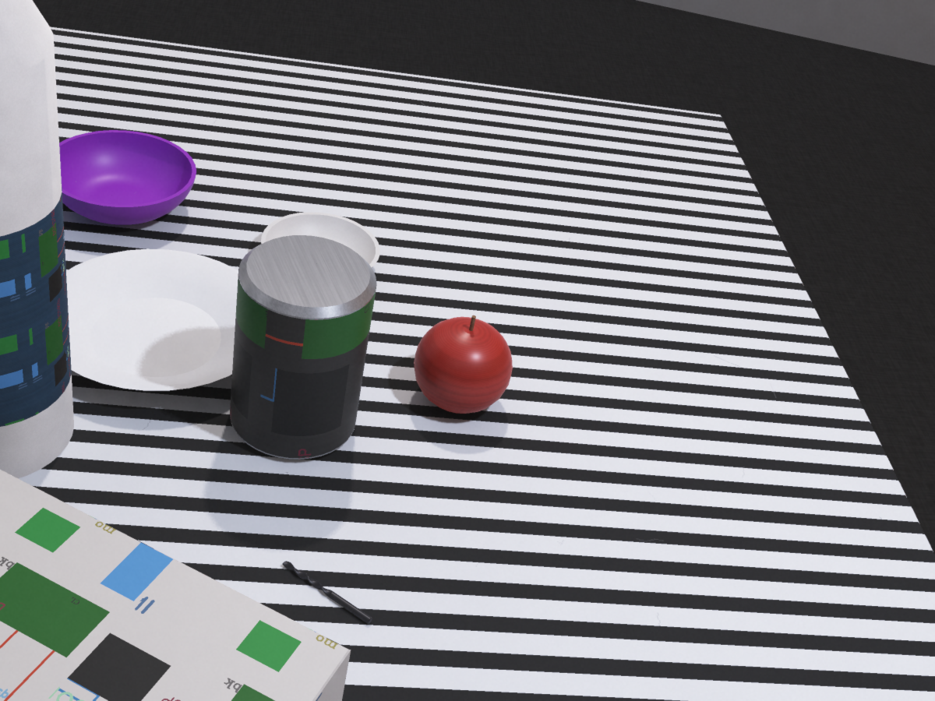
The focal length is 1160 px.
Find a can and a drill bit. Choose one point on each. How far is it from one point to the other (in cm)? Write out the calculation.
Can: pixel (300, 345), depth ≈ 60.7 cm
Drill bit: pixel (330, 593), depth ≈ 59.0 cm
Difference in the image plane ≈ 12.8 cm
Depth difference = 60.7 - 59.0 = 1.7 cm
Straight-line distance = √(difference in the image plane² + depth difference²) = √(12.8² + 1.7²) = 12.9 cm
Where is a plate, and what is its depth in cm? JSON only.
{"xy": [152, 319], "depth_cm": 73.3}
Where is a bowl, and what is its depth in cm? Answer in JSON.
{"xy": [124, 176], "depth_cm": 85.1}
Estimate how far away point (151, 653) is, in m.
0.485
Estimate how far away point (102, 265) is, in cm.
74.4
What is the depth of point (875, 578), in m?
0.671
